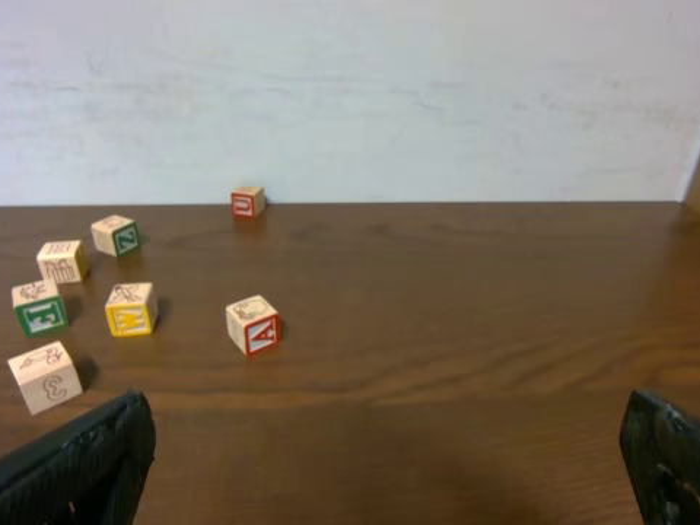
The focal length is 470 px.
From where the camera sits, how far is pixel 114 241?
48.2 cm

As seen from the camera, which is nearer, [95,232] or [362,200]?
[95,232]

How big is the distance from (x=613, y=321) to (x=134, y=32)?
1.829 ft

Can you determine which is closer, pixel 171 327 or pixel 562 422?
pixel 562 422

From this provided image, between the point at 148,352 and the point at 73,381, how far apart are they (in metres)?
0.056

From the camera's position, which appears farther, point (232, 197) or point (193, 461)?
point (232, 197)

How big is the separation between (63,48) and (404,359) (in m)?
0.479

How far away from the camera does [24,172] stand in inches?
22.48

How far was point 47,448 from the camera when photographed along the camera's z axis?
0.075 meters

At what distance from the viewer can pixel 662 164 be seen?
630 millimetres

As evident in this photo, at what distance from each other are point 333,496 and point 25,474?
22.5 cm

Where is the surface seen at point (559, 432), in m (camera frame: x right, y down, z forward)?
(0.139, 0.112, 0.304)

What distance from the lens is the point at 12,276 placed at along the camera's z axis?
0.456m

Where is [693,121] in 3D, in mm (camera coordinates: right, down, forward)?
(464, -190, 605)

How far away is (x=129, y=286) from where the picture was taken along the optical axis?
390 mm

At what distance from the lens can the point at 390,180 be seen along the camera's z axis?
2.007ft

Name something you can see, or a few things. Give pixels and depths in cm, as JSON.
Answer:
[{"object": "pale wall", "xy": [353, 88], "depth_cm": 55.4}]

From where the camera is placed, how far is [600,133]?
0.603 metres
